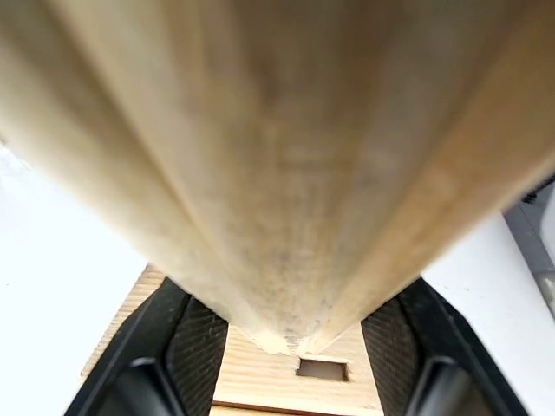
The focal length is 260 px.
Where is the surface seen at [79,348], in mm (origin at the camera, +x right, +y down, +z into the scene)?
(-197, 120, 252)

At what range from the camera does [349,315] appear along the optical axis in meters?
0.071

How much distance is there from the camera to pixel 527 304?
239mm

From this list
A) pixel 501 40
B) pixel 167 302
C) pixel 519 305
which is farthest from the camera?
pixel 519 305

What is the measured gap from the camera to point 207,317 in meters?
0.069

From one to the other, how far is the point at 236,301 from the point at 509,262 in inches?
12.72

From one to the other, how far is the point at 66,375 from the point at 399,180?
322 mm

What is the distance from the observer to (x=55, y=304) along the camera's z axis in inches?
11.50

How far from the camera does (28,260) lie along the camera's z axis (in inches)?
13.71

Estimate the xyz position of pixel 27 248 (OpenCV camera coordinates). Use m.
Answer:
(-0.361, 0.034, 0.366)

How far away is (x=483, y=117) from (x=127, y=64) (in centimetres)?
4.6

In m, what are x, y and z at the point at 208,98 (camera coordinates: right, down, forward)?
(-0.010, -0.016, 0.033)

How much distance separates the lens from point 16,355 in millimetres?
251

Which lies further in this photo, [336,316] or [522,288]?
[522,288]

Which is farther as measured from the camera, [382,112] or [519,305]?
[519,305]

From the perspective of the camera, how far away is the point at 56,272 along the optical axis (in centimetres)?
32.7

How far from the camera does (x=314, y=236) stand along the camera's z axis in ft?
0.156

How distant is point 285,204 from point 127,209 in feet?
0.091

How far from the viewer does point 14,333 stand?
0.271 metres

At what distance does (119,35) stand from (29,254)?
0.469 meters

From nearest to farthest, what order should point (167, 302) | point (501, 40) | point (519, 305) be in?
point (501, 40), point (167, 302), point (519, 305)

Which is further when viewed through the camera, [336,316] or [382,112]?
[336,316]
